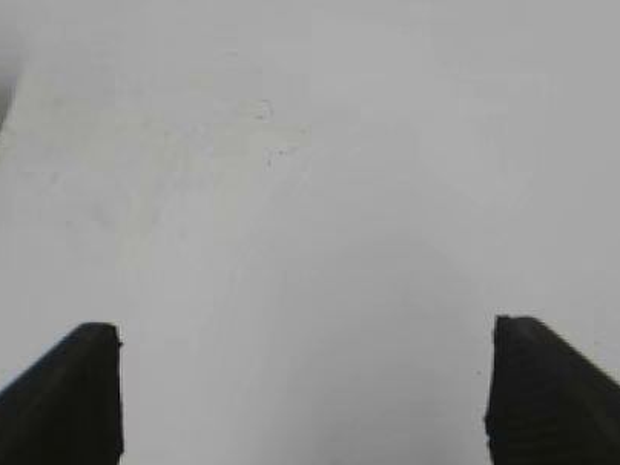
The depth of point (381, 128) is 0.468 m.
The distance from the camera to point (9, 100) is 0.484 m.
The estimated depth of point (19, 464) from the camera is 0.083 m.
